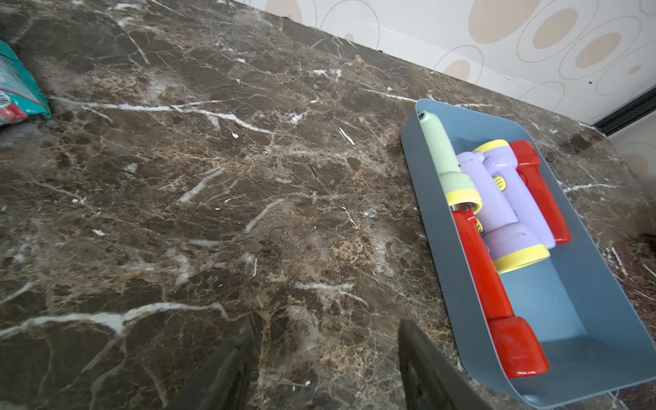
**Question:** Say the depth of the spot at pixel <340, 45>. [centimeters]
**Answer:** 34.4 centimeters

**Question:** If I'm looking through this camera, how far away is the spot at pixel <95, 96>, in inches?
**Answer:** 7.6 inches

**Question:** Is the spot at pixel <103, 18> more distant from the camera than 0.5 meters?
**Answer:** no

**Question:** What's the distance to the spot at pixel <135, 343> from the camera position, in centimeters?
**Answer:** 13.4 centimeters

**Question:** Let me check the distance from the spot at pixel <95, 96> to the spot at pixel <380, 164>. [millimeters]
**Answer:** 267 millimeters

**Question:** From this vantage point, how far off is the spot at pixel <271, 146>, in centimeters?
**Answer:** 22.4 centimeters

